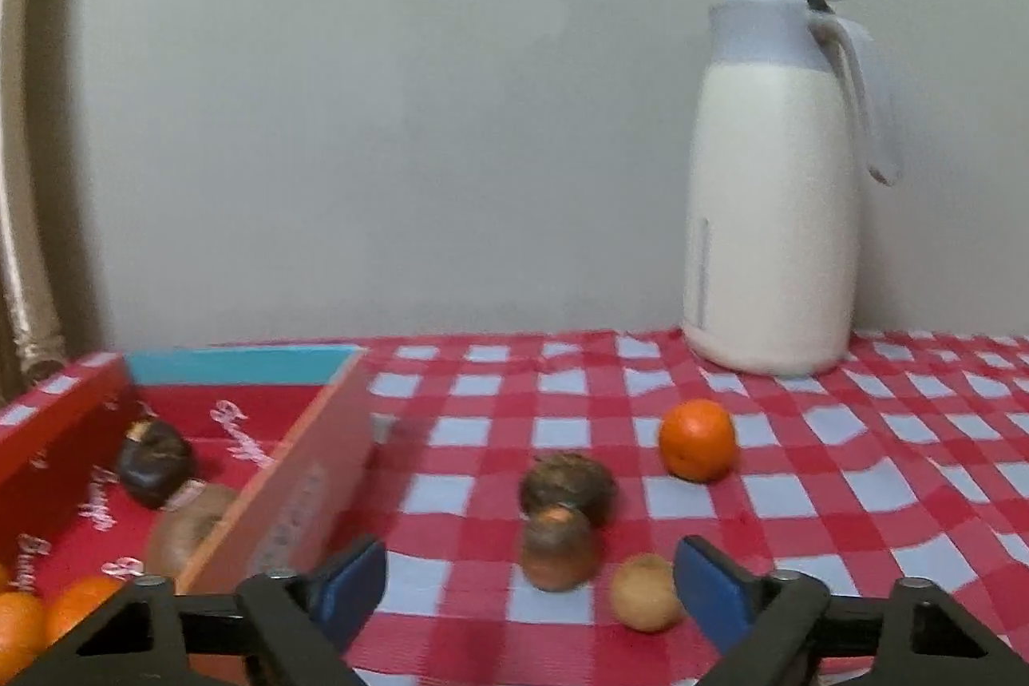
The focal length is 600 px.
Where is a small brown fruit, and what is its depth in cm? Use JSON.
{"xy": [643, 601], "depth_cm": 18.8}
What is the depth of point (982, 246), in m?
0.455
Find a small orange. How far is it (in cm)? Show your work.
Pixel: (697, 431)
Endpoints: (689, 401), (704, 482)
Size in pixels = √((704 − 689)² + (482 − 401)²) = 82 px
Actual size ≈ 3.9 cm
Distance from the camera = focal length × actual size ÷ size in pixels = 600 × 3.9 ÷ 82 = 28.5 cm
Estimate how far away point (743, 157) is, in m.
0.341
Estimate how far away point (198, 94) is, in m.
0.450
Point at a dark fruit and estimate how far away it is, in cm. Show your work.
Pixel: (568, 478)
Endpoints: (523, 479), (616, 495)
Size in pixels = √((616 − 523)² + (495 − 479)²) = 94 px
Actual size ≈ 4.0 cm
Distance from the camera = focal length × actual size ÷ size in pixels = 600 × 4.0 ÷ 94 = 25.5 cm
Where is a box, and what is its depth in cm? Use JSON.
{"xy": [235, 417], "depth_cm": 31.7}
